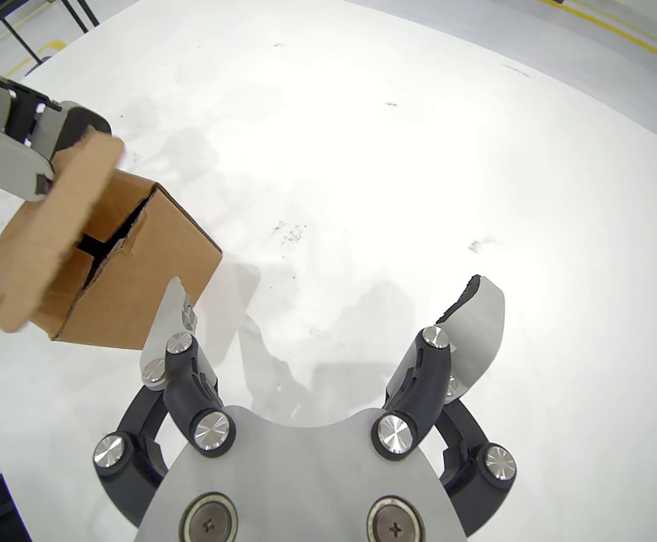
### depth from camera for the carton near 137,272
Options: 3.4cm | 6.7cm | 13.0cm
13.0cm

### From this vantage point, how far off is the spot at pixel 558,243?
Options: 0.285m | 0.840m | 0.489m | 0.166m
0.166m

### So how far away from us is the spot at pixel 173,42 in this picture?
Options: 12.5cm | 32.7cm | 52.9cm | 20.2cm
32.7cm

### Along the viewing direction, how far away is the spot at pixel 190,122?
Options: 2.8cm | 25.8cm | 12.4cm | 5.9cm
25.8cm

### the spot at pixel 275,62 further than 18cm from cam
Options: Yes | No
Yes

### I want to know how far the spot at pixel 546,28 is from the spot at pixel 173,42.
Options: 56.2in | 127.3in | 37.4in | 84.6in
84.6in

